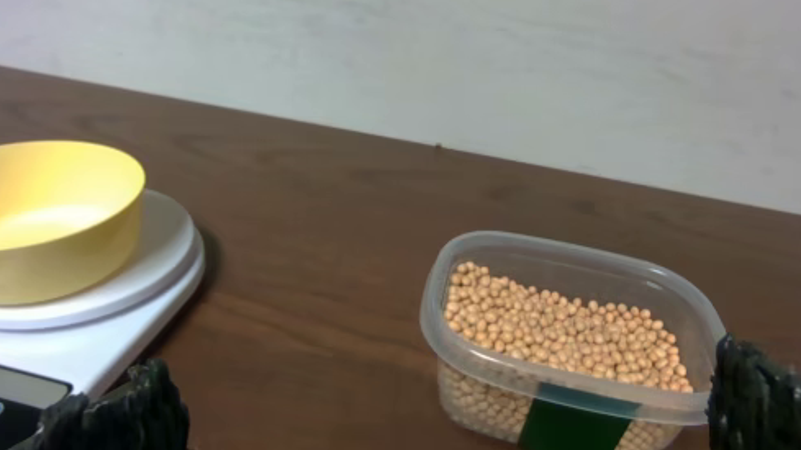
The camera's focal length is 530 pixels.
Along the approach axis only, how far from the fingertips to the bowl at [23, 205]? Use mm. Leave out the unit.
228

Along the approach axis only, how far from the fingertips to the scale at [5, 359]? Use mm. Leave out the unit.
138

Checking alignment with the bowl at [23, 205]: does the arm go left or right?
left

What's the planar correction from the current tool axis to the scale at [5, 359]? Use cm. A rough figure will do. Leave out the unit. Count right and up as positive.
[-22, -10]

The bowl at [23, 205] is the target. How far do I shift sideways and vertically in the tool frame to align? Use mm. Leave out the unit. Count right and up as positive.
[-256, -58]

